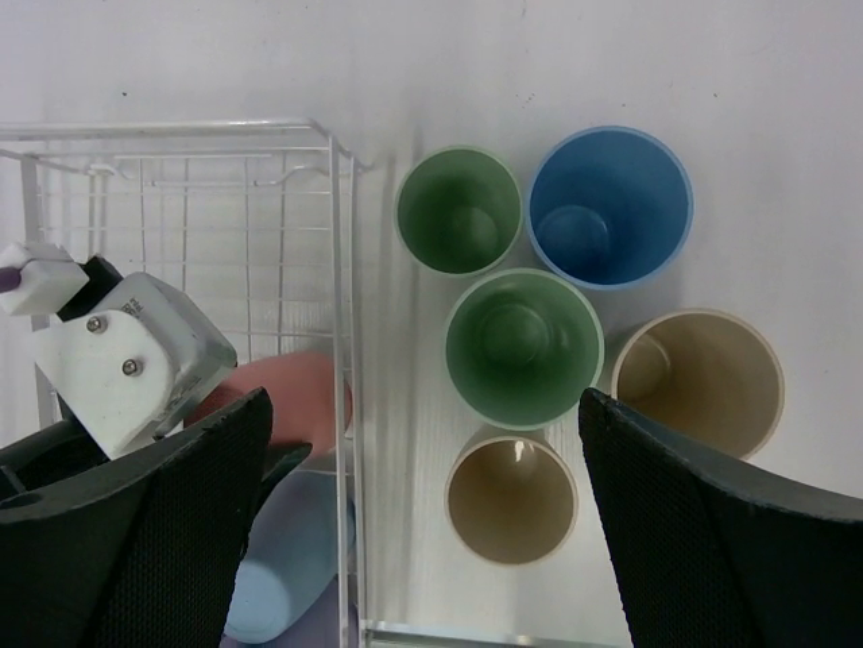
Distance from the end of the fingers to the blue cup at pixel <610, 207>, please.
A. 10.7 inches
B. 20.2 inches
A

